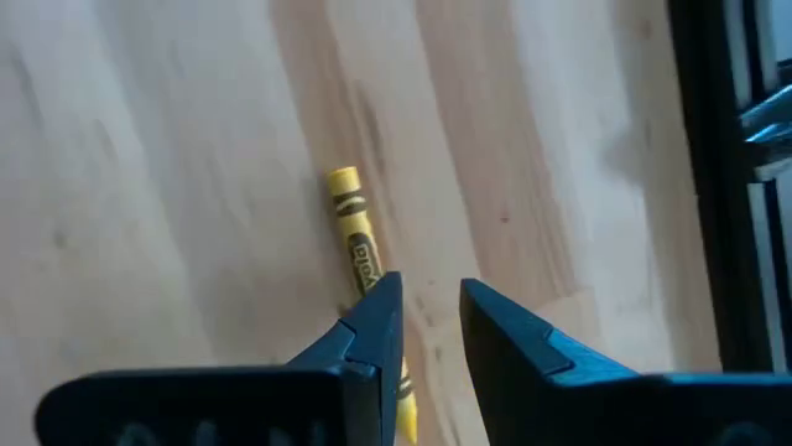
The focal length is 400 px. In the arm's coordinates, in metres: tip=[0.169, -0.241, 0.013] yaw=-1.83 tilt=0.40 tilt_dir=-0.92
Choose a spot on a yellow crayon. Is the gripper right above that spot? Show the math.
Yellow crayon: pixel (360, 253)
Going straight down, the gripper lands at: (416, 276)
Offset right in the image ≈ -0.018 m
Offset up in the image ≈ 0.009 m
Image right, in the arm's axes = (cos(yaw), sin(yaw)) = (cos(-1.83), sin(-1.83)) = (-0.256, -0.967)
Image up, in the arm's axes = (-sin(yaw), cos(yaw)) = (0.967, -0.256)
Move = offset right * image right + offset up * image up = -0.018 * (-0.256, -0.967) + 0.009 * (0.967, -0.256) = (0.013, 0.015) m
New position = tip + move = (0.169, -0.241) + (0.013, 0.015) = (0.182, -0.226) m
Distance to move = sqrt(0.013^2 + 0.015^2) = 0.01985 m
Lined up (within 0.02 m)? 0.01985 < 0.02, so yes
